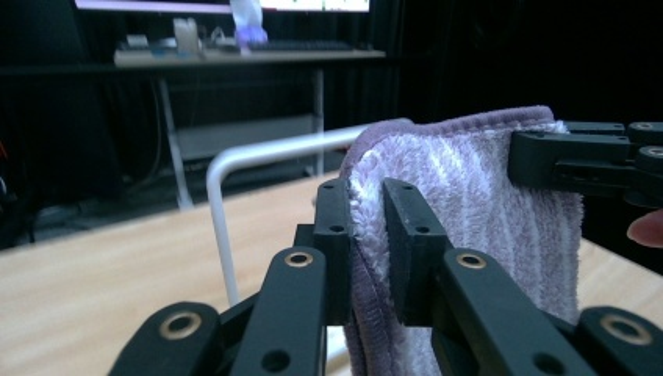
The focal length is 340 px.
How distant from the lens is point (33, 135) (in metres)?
1.51

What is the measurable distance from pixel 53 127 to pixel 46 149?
162 mm

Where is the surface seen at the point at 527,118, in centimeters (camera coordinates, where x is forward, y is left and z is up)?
(14.3, -8.3, 3.0)

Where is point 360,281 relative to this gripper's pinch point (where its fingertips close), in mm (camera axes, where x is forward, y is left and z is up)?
(-25, 2, -17)

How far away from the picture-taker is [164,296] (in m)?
0.35

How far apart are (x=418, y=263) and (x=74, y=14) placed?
155.7 centimetres

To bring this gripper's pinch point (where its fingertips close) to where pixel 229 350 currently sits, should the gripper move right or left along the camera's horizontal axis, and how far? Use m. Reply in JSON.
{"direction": "left", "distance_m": 0.028}

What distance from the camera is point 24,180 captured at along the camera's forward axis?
5.196 ft

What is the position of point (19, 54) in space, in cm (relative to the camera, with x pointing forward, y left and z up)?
(133.0, 123.0, 52.8)

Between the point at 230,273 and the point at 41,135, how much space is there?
5.439 ft

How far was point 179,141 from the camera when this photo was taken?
62.47 inches

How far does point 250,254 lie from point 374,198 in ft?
1.12

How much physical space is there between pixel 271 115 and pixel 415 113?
3.042 feet

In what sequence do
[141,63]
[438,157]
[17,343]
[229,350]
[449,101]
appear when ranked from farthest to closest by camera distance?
1. [449,101]
2. [141,63]
3. [17,343]
4. [438,157]
5. [229,350]

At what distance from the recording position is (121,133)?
1.76 m

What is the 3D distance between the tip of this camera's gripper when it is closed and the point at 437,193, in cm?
2.7

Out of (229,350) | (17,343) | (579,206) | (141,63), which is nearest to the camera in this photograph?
(229,350)

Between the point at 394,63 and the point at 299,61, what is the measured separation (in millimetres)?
430

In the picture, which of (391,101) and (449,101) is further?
(391,101)

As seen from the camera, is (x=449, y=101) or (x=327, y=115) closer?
(x=449, y=101)

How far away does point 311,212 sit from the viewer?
503 millimetres

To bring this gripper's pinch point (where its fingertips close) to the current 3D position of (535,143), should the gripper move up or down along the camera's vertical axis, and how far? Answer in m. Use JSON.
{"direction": "up", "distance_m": 0.024}

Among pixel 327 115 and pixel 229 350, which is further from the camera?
pixel 327 115

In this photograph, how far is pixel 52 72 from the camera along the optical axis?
84.6 cm

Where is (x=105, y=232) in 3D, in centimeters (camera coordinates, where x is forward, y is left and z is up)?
(44.5, 29.9, -5.8)

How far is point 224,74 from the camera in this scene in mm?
1053

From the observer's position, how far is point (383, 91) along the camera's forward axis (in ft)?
8.21
